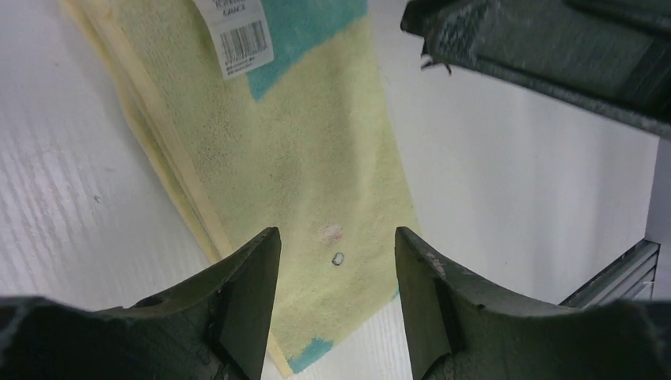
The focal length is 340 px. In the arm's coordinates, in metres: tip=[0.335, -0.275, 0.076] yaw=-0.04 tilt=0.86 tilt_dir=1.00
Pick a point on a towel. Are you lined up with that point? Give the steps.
Towel: pixel (269, 144)
Spot straight below the gripper: (283, 207)
Error right in the picture ≈ -0.005 m
Error up in the picture ≈ 0.037 m
Picture right, in the arm's axes = (cos(yaw), sin(yaw)) = (cos(-0.04), sin(-0.04)) = (0.999, -0.040)
Picture up, in the arm's axes = (-sin(yaw), cos(yaw)) = (0.040, 0.999)
Move = error right × picture right + error up × picture up = -0.005 × (0.999, -0.040) + 0.037 × (0.040, 0.999) = (-0.004, 0.037) m
New position = tip + move = (0.335, -0.275) + (-0.004, 0.037) = (0.331, -0.238) m
Length of the move = √((-0.004)² + 0.037²) = 0.037 m
Lined up (within 0.02 m)? 0.037 ≥ 0.02, so no
